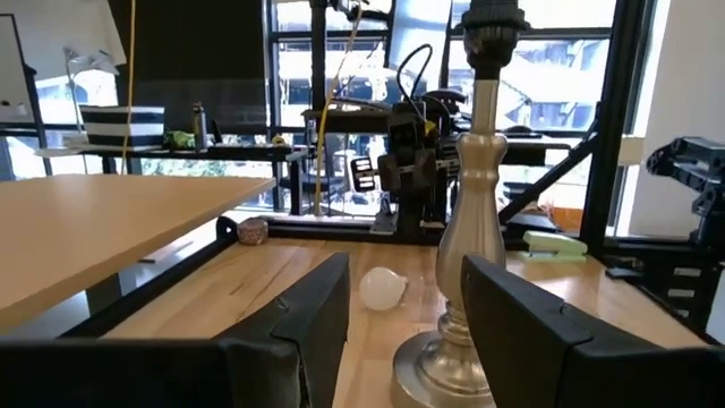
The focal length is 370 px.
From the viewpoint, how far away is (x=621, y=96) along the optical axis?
0.662 meters

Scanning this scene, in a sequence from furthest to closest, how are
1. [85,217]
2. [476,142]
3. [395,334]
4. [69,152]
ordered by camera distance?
[69,152] > [85,217] > [395,334] > [476,142]

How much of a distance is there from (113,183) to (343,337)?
45.90 inches

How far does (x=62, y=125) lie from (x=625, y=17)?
4.335 metres

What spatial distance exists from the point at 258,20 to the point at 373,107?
2.718m

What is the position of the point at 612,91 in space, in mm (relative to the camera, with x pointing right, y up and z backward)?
(451, 213, -664)

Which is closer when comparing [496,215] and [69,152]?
[496,215]

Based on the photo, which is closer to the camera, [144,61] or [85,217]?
[85,217]

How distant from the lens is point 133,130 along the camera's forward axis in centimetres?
204.9

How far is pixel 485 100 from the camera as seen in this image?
0.274m

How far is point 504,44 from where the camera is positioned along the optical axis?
0.852 ft

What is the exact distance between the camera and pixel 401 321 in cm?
47.6

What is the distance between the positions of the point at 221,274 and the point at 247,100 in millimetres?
3120

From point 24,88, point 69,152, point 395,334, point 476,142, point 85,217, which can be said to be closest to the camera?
point 476,142

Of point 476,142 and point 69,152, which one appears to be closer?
point 476,142

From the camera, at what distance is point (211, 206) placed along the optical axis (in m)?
0.770

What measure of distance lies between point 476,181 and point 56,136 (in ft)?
14.299

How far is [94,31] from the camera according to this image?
337.2 cm

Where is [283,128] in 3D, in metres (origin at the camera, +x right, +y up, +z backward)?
(-0.762, 0.735, -3.408)

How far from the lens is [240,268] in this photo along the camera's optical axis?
632 millimetres

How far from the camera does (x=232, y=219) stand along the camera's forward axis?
0.787 meters

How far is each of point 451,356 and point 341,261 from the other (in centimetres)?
26.0

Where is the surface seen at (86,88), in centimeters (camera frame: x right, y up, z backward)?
(-265.6, 113.0, -345.1)
